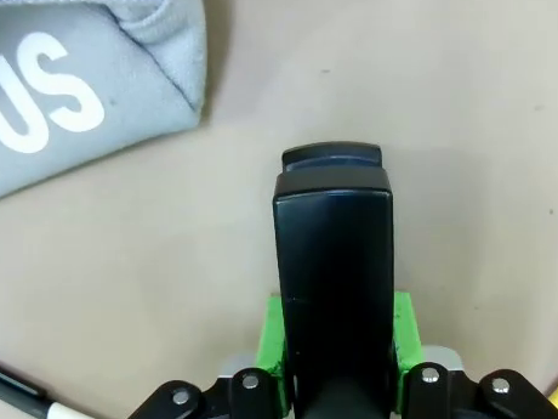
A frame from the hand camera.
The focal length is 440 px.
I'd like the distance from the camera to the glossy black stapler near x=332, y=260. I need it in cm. 11.0
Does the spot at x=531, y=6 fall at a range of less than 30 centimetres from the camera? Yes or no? Yes
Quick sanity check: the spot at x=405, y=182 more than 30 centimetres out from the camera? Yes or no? No
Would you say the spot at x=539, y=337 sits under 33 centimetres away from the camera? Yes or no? Yes
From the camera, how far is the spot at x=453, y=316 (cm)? 15.0
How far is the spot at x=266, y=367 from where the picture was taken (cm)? 11.9
